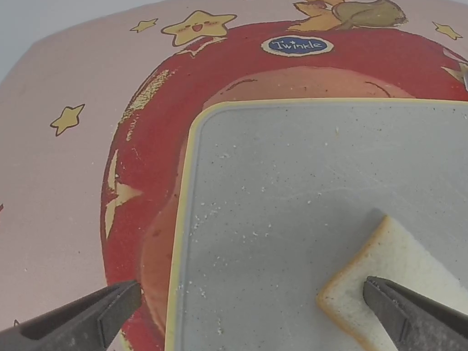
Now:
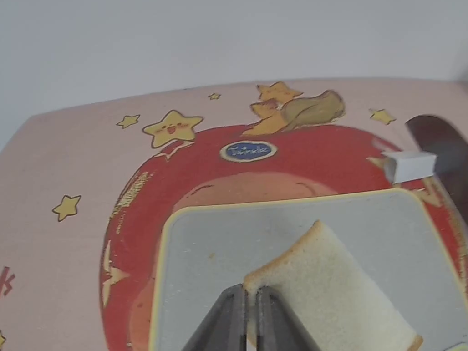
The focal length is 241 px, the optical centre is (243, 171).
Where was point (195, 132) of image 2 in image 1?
[227, 28]
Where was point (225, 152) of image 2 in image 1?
[268, 46]
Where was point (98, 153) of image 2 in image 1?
[108, 59]
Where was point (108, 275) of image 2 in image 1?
[113, 194]
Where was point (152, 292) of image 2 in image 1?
[173, 215]
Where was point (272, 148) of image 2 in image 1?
[327, 44]
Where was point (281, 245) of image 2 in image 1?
[356, 152]
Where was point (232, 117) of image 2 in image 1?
[272, 15]
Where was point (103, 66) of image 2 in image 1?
out of view
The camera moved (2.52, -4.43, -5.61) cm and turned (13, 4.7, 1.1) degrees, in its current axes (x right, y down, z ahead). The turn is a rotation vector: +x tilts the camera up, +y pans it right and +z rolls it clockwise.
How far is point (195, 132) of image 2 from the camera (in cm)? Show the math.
Match in image 1: (227, 28)
Lens distortion: too large to triangulate
Estimated depth: about 31.9 cm
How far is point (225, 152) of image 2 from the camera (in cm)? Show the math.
Match in image 1: (268, 46)
Lens distortion: too large to triangulate
Estimated depth: about 28.6 cm
